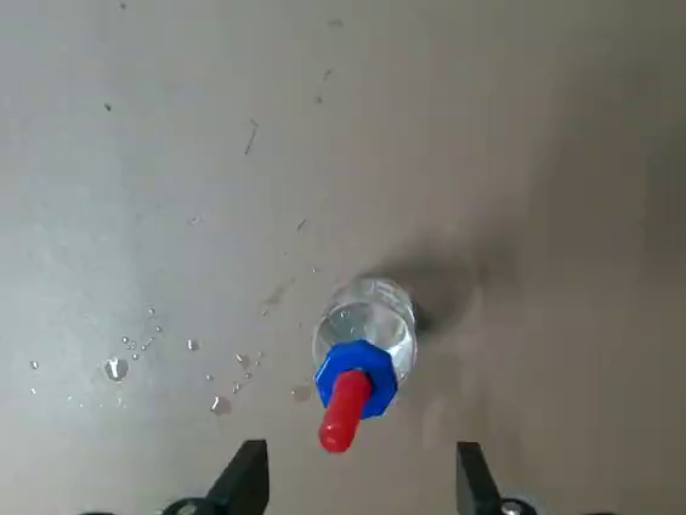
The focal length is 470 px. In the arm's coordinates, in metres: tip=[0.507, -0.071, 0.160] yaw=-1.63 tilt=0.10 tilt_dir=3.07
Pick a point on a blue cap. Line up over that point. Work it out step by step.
Blue cap: pixel (359, 355)
Where the gripper would land: (369, 408)
Offset right in the picture ≈ -0.005 m
Offset up in the picture ≈ 0.018 m
Picture right, in the arm's axes = (cos(yaw), sin(yaw)) = (cos(-1.63), sin(-1.63)) = (-0.059, -0.998)
Picture up, in the arm's axes = (-sin(yaw), cos(yaw)) = (0.998, -0.059)
Move = offset right × picture right + offset up × picture up = -0.005 × (-0.059, -0.998) + 0.018 × (0.998, -0.059) = (0.018, 0.004) m
New position = tip + move = (0.507, -0.071) + (0.018, 0.004) = (0.525, -0.067) m
Distance to move = √(0.018² + 0.004²) = 0.018 m
Lined up before moving (within 0.02 m)? 0.018 < 0.02, so yes
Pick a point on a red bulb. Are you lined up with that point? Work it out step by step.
Red bulb: pixel (352, 389)
Where the gripper would land: (369, 408)
Offset right in the picture ≈ -0.008 m
Offset up in the picture ≈ 0.009 m
Picture right, in the arm's axes = (cos(yaw), sin(yaw)) = (cos(-1.63), sin(-1.63)) = (-0.059, -0.998)
Picture up, in the arm's axes = (-sin(yaw), cos(yaw)) = (0.998, -0.059)
Move = offset right × picture right + offset up × picture up = -0.008 × (-0.059, -0.998) + 0.009 × (0.998, -0.059) = (0.009, 0.007) m
New position = tip + move = (0.507, -0.071) + (0.009, 0.007) = (0.516, -0.064) m
Distance to move = √(0.009² + 0.007²) = 0.011 m
Lined up (within 0.02 m)? 0.011 < 0.02, so yes
